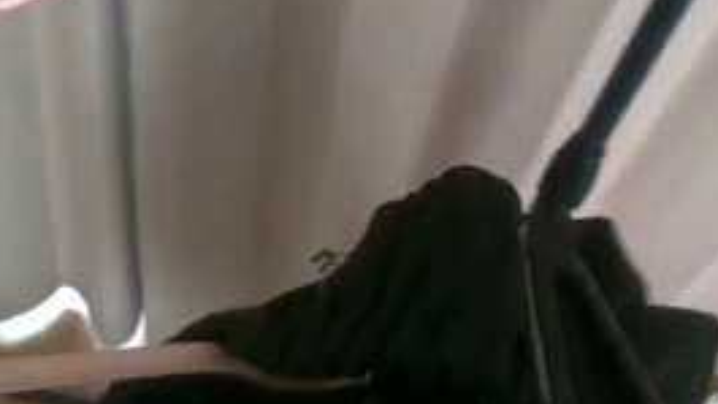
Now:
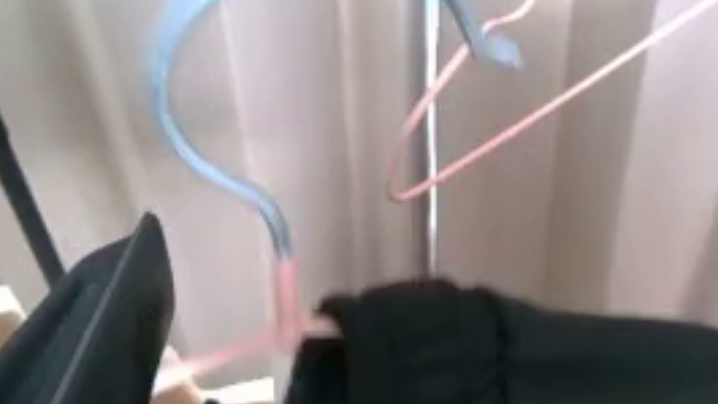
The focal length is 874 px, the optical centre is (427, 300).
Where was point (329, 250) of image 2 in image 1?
[7, 93]
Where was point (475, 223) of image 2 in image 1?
[178, 68]
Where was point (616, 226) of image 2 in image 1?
[336, 79]
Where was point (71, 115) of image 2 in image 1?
out of view
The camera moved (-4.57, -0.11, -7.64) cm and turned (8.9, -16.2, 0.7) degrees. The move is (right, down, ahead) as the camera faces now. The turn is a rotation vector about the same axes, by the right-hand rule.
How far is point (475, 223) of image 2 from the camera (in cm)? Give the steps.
In image 1: (178, 68)
Lens distortion: small
Corrected for the turn = (178, 68) rotated by (-8.9, 16.2, -0.7) degrees = (433, 217)
Disparity in x = 433 - 475 = -42 px
Pixels from centre = 433 - 427 = 6 px
Depth = (focal length * move right - pixels from centre * move ahead) / disparity = (874 * (-4.57) - 6 * (-7.64)) / (-42) = (-3994.18 - (-45.84)) / (-42) = -3948.34 / (-42) = 94.0 cm
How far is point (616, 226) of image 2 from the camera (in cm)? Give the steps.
In image 1: (336, 79)
Lens distortion: small
Corrected for the turn = (336, 79) rotated by (-8.9, 16.2, -0.7) degrees = (583, 218)
Disparity in x = 583 - 616 = -33 px
Pixels from centre = 583 - 427 = 156 px
Depth = (focal length * move right - pixels from centre * move ahead) / disparity = (874 * (-4.57) - 156 * (-7.64)) / (-33) = (-3994.18 - (-1191.84)) / (-33) = -2802.34 / (-33) = 84.9 cm
